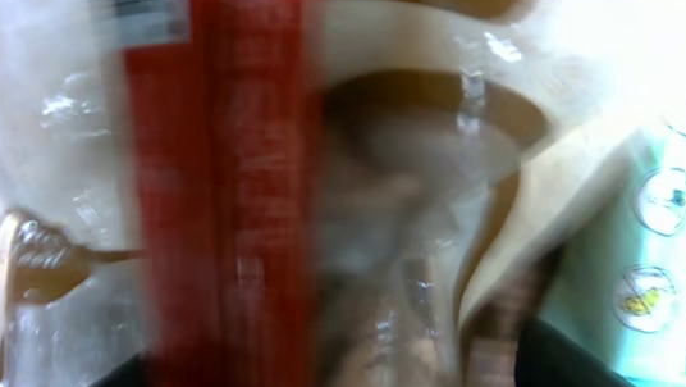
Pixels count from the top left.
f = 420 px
Find which of the packet at (223, 192) and the spot at pixel (522, 349) lies farther from the camera.
Answer:
The spot at pixel (522, 349)
How far away from the viewer does the spot at pixel (12, 368) sit?
Answer:
About 9.5 cm
Please give distance of the spot at pixel (169, 235) from the packet at (223, 192).
Answer:
About 1.0 cm
Give me the depth of the spot at pixel (169, 235).
Answer:
About 6.1 cm
Could you check which is nearer to the camera, the spot at pixel (261, 321) or the spot at pixel (502, 165)?
Answer:
The spot at pixel (261, 321)
Depth to the spot at pixel (241, 226), please.
Answer:
About 6.1 cm
